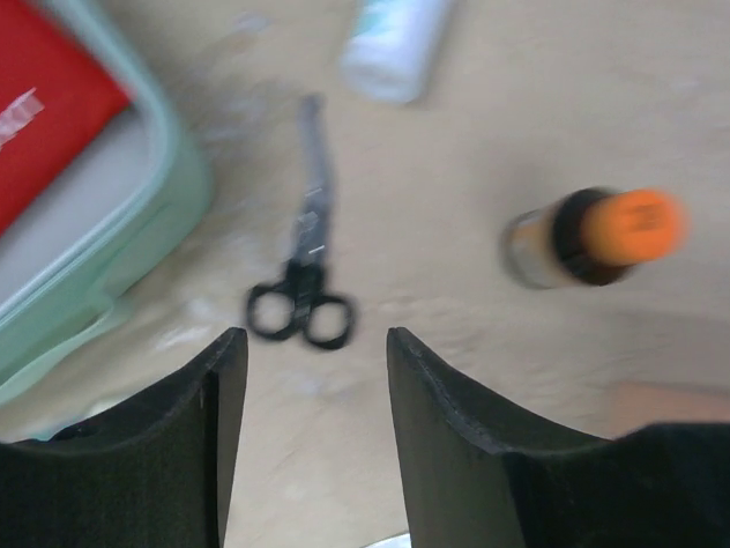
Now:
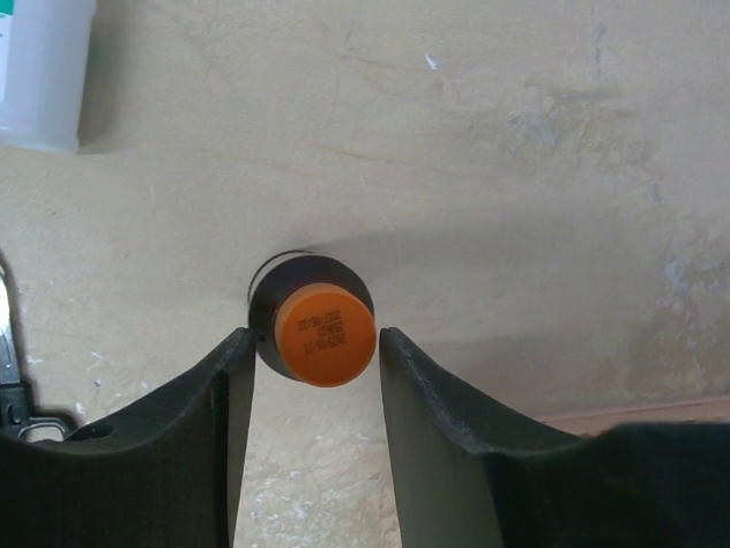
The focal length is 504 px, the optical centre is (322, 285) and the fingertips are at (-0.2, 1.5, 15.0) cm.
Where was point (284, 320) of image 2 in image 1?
[610, 209]
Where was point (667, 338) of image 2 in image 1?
out of view
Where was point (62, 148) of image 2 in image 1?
[408, 94]
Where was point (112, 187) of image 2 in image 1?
[422, 135]
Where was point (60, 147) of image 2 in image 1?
[409, 92]
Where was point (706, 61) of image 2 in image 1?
out of view
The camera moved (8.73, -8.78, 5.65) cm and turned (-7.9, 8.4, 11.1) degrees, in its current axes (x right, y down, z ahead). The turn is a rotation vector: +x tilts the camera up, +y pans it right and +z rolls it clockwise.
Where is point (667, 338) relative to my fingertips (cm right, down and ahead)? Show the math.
Match in image 1: out of view, so can't triangulate
Depth by eye ≈ 27.2 cm
Right of the camera ≈ 18.9 cm
Down from the camera ≈ 2.9 cm
From the fingertips = (right, down, depth) − fingertips = (18.9, 2.9, 27.2) − (-0.2, 1.5, 15.0) = (19.1, 1.4, 12.2) cm
Is that point where the fingertips would close? no
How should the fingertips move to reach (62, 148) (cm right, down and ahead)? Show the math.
Match in image 1: (408, 94)
Lens distortion: small
With the camera's turn undone = (408, 94) rotated by (7.9, -8.4, -11.1) degrees = (289, 5)
Disparity in x = 289 − 62 = 227 px
Pixels from centre = 289 − 322 = -33 px
Depth = (focal length × move right − pixels from centre × move ahead) ÷ disparity = (504 × 8.73 − (-33) × 5.65) ÷ 227 = (4399.92 − (-186.45)) ÷ 227 = 4586.37 ÷ 227 = 20.2 cm
Right of the camera = (x − centre x) × depth ÷ focal length = (62 − 322) × 20.2 ÷ 504 = -10.4 cm
Down from the camera = (y − centre y) × depth ÷ focal length = (148 − 285) × 20.2 ÷ 504 = -5.5 cm
From the fingertips = (right, down, depth) − fingertips = (-10.4, -5.5, 20.2) − (-0.2, 1.5, 15.0) = (-10.2, -7.0, 5.2) cm
Is that point where the fingertips would close? no
